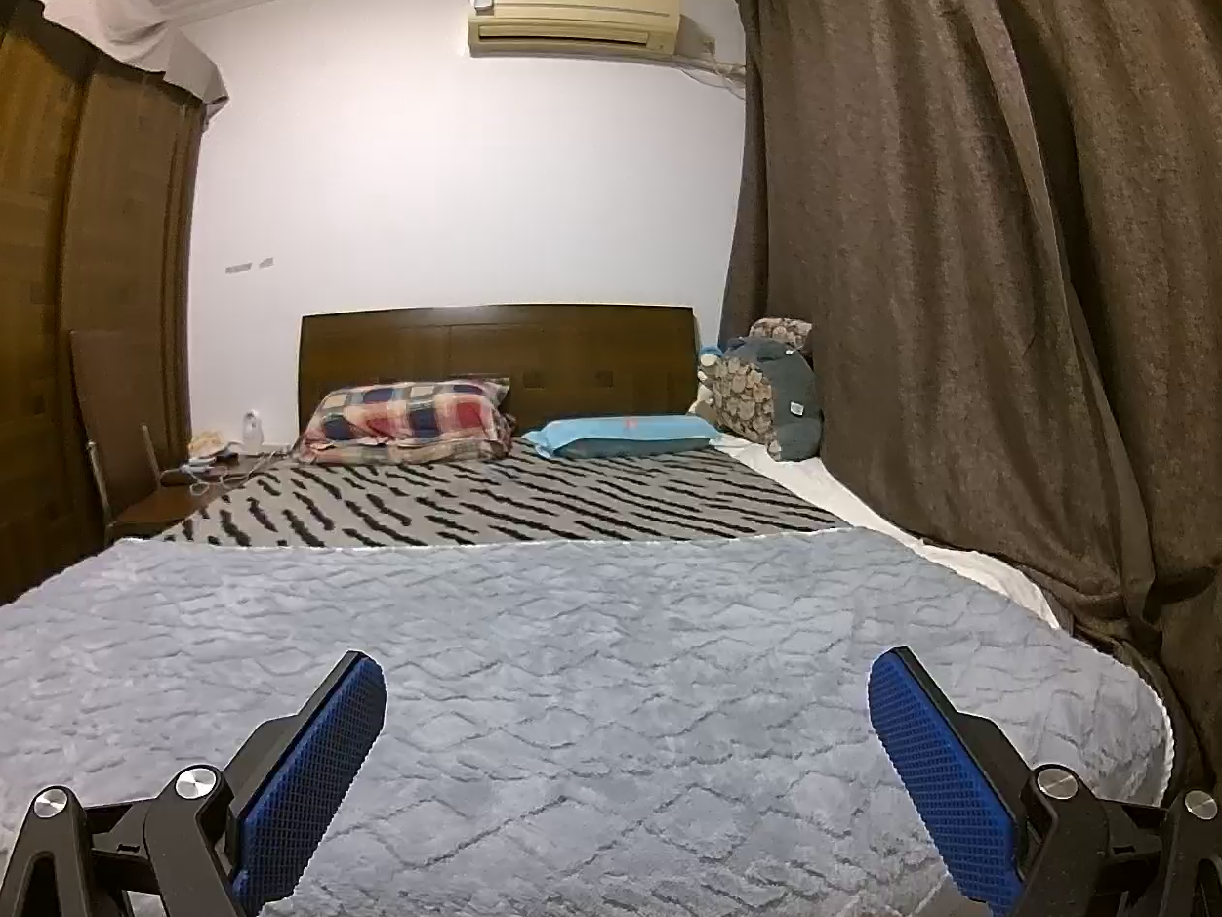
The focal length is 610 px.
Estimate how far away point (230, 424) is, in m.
1.985
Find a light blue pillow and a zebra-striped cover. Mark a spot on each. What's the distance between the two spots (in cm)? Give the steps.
Light blue pillow: at (641, 434), depth ≈ 181.4 cm
Zebra-striped cover: at (522, 495), depth ≈ 133.7 cm
Offset in the image plane ≈ 33.5 cm
Depth offset = 181.4 - 133.7 = 47.7 cm
Total distance = sqrt(offset in the image plane^2 + depth offset^2) = sqrt(33.5^2 + 47.7^2) = 58.3 cm
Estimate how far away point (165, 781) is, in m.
0.344
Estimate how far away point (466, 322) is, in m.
2.021
